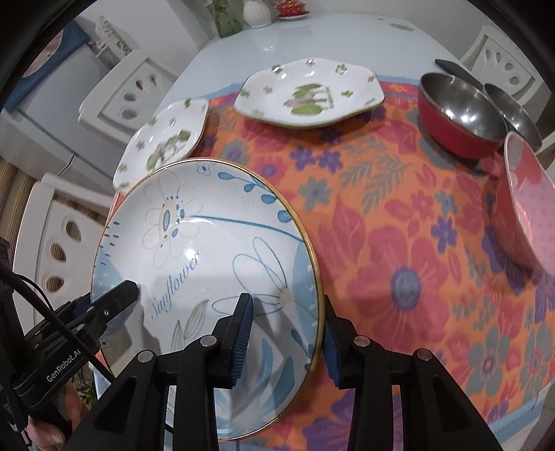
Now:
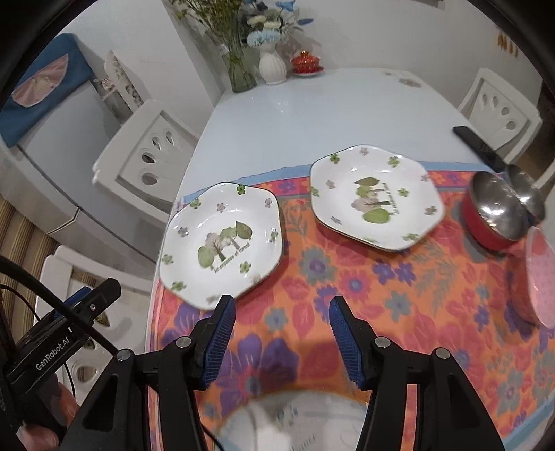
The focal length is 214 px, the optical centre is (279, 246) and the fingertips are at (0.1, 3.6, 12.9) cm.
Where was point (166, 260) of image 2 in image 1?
[121, 168]
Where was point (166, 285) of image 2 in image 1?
[116, 187]
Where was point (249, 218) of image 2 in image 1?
[191, 125]
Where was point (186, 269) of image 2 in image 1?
[134, 173]
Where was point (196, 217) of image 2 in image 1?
[152, 132]
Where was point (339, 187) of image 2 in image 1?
[276, 91]
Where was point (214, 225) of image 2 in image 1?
[165, 136]
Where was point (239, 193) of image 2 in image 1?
[186, 106]
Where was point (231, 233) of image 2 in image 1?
[174, 140]
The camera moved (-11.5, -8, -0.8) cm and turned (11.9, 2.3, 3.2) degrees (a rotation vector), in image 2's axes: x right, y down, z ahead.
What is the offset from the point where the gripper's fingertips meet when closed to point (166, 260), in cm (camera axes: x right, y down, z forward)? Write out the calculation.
In image 1: (121, 168)
Lens distortion: too large to triangulate
Depth ≈ 28.6 cm
Right of the camera ≈ -16.7 cm
Down from the camera ≈ 2.0 cm
Offset = (right, down, depth) - fingertips = (-16.7, 2.0, 28.6) - (0.1, 3.6, 12.9) = (-16.8, -1.6, 15.7) cm
If I closed now, would that point be between the fingertips? no
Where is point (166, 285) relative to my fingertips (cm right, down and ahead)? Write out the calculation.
In image 1: (116, 187)
Lens distortion: too large to triangulate
Depth ≈ 25.8 cm
Right of the camera ≈ -15.3 cm
Down from the camera ≈ 5.3 cm
Offset = (right, down, depth) - fingertips = (-15.3, 5.3, 25.8) - (0.1, 3.6, 12.9) = (-15.4, 1.7, 12.9) cm
If I closed now, would that point be between the fingertips? no
